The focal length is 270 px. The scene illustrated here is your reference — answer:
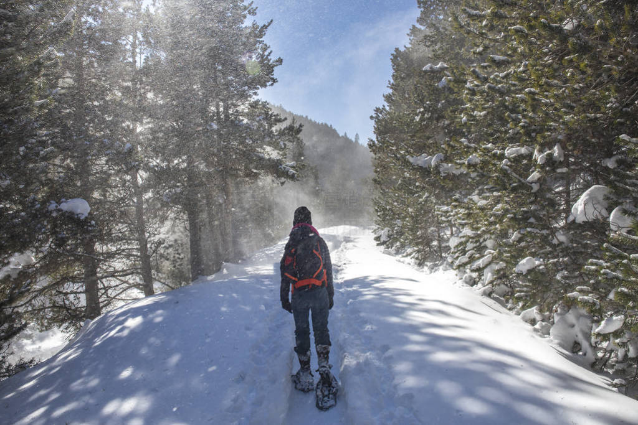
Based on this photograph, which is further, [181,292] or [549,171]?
[181,292]

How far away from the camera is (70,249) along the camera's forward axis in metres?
9.05

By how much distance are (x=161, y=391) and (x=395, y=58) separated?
22993 millimetres

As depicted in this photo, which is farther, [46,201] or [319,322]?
[46,201]

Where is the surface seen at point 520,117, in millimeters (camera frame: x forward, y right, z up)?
(5621, 4136, 1956)

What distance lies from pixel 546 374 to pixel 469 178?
606 cm

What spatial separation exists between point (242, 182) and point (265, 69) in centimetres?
710

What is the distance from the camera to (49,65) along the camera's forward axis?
23.9 feet

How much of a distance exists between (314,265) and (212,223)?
14.2 metres

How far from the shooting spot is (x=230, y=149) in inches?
587

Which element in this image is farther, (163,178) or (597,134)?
(163,178)

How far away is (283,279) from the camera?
14.8 ft

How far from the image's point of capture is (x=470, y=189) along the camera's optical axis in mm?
10055

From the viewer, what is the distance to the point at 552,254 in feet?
17.8

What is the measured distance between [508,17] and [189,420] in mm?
8964

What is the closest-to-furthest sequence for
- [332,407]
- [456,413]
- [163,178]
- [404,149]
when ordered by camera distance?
1. [456,413]
2. [332,407]
3. [404,149]
4. [163,178]

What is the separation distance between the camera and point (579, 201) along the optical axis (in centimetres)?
436

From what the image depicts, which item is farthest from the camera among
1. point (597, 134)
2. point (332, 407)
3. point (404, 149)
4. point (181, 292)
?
point (404, 149)

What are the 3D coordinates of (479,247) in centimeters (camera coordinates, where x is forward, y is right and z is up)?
(722, 423, -92)

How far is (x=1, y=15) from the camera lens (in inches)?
225

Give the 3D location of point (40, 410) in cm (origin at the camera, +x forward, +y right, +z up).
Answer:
(364, -370, -263)

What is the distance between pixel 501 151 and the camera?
217 inches

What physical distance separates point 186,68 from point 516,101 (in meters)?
15.2
